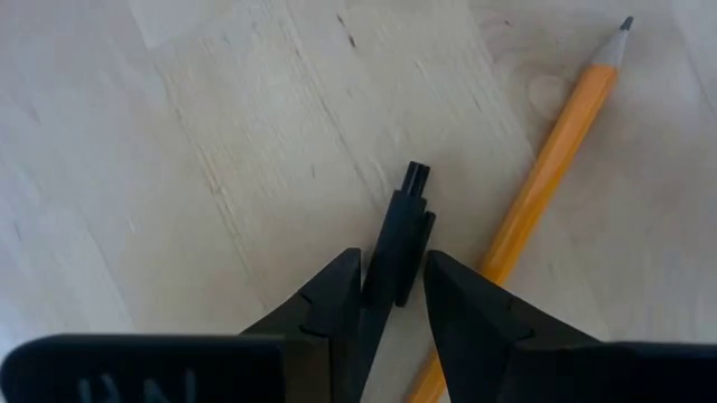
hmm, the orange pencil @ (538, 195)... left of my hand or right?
right
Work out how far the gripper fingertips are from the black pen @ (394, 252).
0.9 cm
